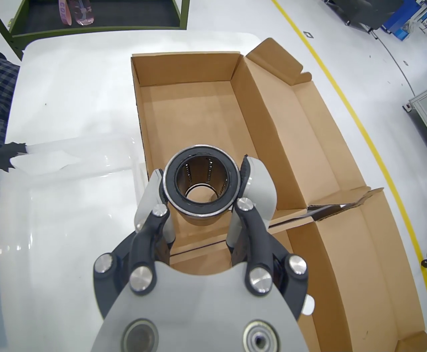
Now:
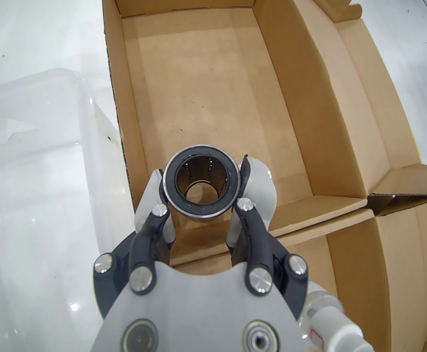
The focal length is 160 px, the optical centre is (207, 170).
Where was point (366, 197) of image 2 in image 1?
[306, 208]
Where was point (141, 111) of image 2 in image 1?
[153, 151]
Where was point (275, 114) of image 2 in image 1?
[247, 153]
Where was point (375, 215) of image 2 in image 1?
[315, 220]
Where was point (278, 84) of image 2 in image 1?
[248, 133]
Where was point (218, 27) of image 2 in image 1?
[207, 95]
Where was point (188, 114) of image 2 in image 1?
hidden
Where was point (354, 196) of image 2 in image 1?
[299, 208]
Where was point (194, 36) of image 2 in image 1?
[191, 101]
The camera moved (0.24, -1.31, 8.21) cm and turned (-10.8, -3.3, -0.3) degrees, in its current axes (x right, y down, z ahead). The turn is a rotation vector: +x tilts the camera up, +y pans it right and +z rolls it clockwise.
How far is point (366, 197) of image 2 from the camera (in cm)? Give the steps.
Same point in image 1: (306, 208)
Lens distortion: too large to triangulate
Estimated depth ~ 14.5 cm
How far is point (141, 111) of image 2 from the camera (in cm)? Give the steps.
Same point in image 1: (153, 151)
Lens distortion: small
Without the rotation = (153, 151) rotated by (10.8, 3.3, 0.3) degrees = (161, 120)
Parallax in x = 161 - 141 = 20 px
Pixels from centre = 161 - 207 = -46 px
Depth = (focal length * move right - pixels from centre * move ahead) / parallax = (160 * 0.24 - (-46) * 8.21) / 20 = (38.4 - (-377.66)) / 20 = 416.06 / 20 = 20.8 cm
